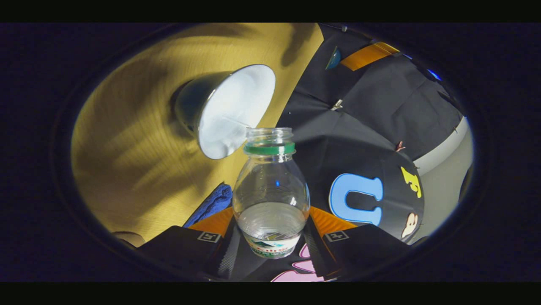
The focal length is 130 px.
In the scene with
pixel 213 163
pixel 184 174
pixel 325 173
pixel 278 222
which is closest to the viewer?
pixel 278 222

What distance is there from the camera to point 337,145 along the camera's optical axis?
22.90 inches

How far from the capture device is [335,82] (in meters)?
0.588

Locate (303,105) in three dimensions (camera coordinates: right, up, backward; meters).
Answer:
(0.185, 0.365, -0.633)

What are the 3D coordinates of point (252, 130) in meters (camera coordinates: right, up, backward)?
(-0.013, 0.026, -0.089)

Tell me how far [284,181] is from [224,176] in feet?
0.846

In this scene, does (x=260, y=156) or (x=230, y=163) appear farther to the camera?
(x=230, y=163)

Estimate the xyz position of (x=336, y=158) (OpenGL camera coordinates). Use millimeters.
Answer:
(321, 22, -564)

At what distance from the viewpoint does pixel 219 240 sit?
0.215ft

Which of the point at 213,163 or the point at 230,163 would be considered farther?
the point at 230,163

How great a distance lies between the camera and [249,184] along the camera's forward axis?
95mm

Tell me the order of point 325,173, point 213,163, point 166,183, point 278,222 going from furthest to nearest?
point 325,173
point 213,163
point 166,183
point 278,222

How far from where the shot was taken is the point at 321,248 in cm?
6.1

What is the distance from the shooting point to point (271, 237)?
3.50 inches

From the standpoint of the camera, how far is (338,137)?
59.0 centimetres

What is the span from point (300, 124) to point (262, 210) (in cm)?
61.5

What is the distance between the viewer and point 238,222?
102 millimetres

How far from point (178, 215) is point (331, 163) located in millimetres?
612

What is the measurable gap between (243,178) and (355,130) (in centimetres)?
73.7

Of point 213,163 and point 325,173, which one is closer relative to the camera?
point 213,163

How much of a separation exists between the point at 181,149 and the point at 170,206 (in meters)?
0.108

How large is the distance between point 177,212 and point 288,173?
0.694 feet

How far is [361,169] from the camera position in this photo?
1.768 ft
